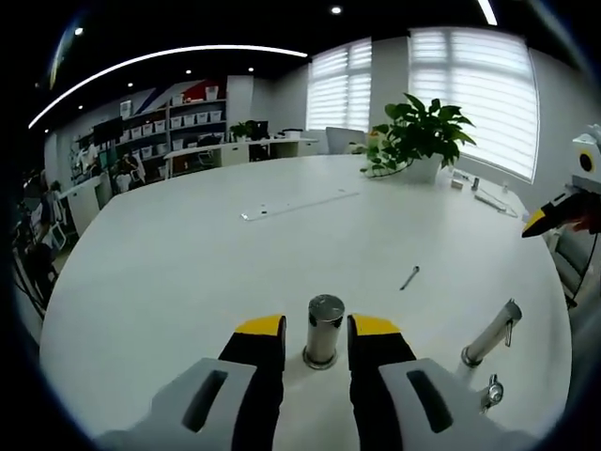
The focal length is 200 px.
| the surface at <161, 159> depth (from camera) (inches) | 133.5 |
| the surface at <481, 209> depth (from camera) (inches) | 19.3 |
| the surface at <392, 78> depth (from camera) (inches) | 79.8 |
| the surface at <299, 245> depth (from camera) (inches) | 10.7 |
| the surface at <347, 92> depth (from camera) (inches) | 109.6 |
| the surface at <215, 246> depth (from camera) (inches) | 10.2 |
